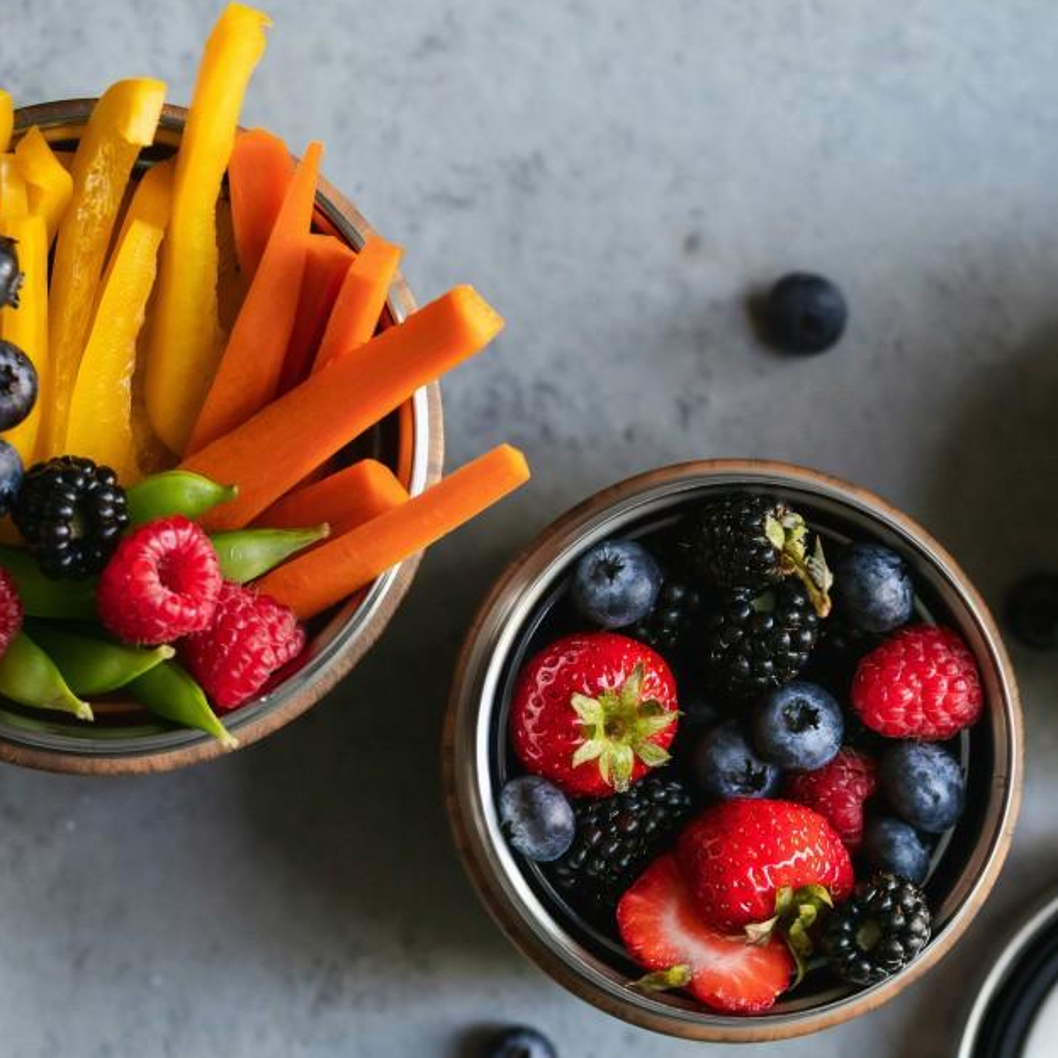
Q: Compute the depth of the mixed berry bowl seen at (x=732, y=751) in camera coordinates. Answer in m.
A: 0.403
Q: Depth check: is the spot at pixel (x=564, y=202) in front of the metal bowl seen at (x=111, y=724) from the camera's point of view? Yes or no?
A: No
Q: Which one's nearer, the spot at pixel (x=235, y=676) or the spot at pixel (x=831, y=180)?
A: spot at pixel (x=235, y=676)
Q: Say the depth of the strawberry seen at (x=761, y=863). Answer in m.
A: 0.389
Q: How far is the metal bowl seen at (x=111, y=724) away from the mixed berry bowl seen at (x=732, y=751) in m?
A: 0.105
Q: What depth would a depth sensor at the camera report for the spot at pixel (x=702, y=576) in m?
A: 0.409
